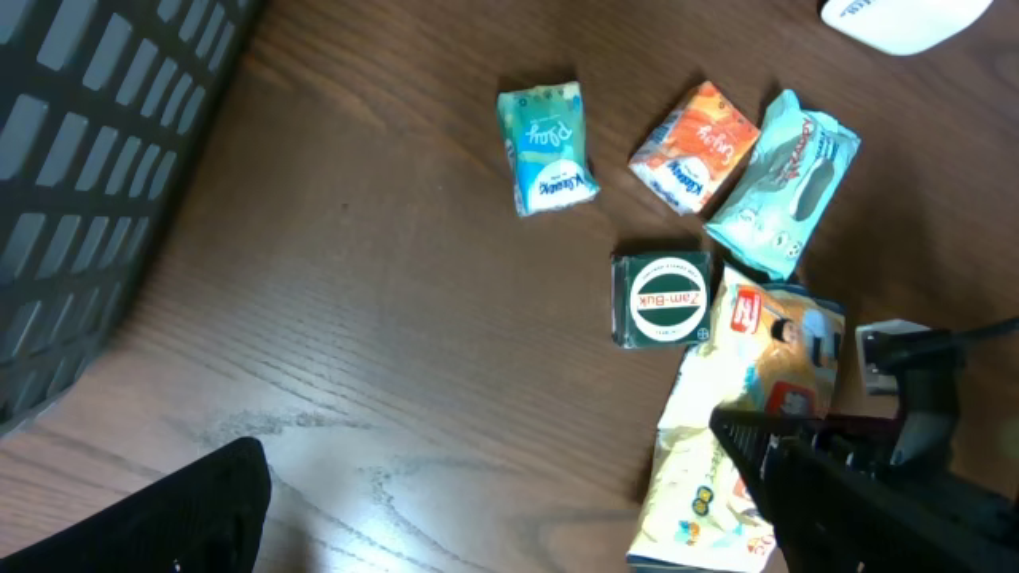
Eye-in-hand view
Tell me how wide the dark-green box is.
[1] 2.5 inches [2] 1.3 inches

1

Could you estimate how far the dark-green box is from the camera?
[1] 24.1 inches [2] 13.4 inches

2

